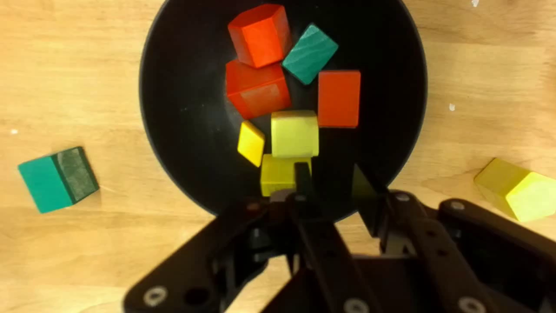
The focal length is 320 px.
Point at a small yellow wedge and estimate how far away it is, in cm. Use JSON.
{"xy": [251, 143], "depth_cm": 23.4}
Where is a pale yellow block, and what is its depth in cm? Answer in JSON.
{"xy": [295, 134], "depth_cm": 20.9}
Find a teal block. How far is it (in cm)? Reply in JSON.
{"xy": [310, 54], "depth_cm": 21.2}
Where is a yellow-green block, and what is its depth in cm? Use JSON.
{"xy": [278, 171], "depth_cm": 21.1}
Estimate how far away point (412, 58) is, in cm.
18.6
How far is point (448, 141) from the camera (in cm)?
26.2
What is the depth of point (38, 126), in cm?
26.0
